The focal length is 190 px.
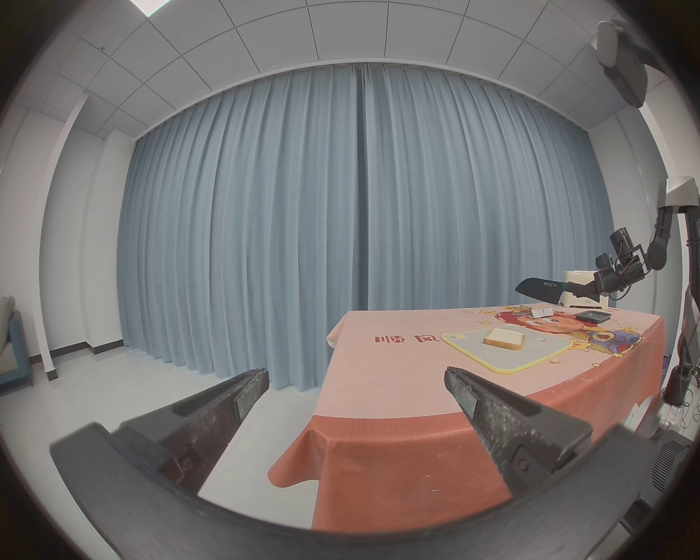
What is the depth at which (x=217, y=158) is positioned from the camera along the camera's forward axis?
1235 millimetres

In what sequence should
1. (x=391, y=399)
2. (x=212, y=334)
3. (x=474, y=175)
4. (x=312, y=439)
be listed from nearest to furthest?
(x=312, y=439), (x=391, y=399), (x=474, y=175), (x=212, y=334)

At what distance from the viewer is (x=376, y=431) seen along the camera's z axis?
0.503 feet

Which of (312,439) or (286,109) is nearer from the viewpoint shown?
(312,439)

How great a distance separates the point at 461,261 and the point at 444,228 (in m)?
0.252

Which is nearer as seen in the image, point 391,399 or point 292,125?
point 391,399

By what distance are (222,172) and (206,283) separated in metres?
0.905

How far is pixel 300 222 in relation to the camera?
1231 millimetres

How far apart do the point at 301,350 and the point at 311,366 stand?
145mm

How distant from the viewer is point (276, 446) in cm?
76.9

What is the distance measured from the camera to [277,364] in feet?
4.261

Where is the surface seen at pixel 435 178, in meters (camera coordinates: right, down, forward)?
(0.599, -0.701, 1.165)

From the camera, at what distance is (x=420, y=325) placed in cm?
51.3

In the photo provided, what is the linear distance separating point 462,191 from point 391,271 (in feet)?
2.554

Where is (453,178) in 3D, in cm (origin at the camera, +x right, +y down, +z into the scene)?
(72.5, -70.0, 113.5)

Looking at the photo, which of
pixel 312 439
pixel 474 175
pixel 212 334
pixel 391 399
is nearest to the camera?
pixel 312 439

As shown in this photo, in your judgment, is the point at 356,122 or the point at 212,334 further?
the point at 212,334

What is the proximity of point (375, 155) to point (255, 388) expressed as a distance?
4.655ft

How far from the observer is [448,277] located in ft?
3.871

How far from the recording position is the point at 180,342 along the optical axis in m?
1.339

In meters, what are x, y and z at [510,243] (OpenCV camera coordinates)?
(1.194, -0.258, 1.140)

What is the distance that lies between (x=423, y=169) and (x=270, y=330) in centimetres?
155.1

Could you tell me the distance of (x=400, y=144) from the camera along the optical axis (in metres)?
1.156
